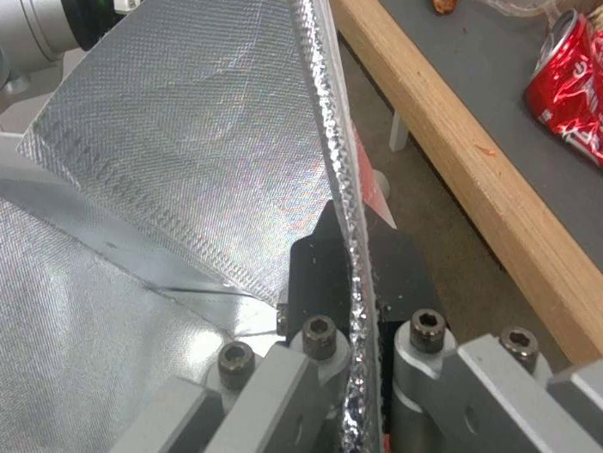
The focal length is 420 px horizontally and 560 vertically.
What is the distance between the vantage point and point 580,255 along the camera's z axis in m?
0.233

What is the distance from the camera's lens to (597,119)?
0.275 metres

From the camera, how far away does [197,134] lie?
0.616 feet

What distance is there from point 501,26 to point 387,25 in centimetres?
10.1

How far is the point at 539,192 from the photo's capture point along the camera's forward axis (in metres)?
0.255

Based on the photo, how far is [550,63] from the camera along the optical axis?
0.938 feet

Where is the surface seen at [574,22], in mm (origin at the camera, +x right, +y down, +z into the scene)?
(189, -106, 285)

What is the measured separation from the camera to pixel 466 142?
275mm

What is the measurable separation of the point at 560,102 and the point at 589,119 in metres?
0.020

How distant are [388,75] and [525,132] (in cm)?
10.1

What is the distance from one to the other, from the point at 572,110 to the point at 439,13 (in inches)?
5.16

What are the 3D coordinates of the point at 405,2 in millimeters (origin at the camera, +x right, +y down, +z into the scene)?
(91, -148, 366)

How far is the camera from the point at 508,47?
0.337m

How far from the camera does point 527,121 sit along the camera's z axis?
29.0 centimetres

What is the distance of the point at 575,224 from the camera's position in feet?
0.797

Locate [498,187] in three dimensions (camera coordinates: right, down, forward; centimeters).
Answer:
(12.1, -1.8, 25.6)
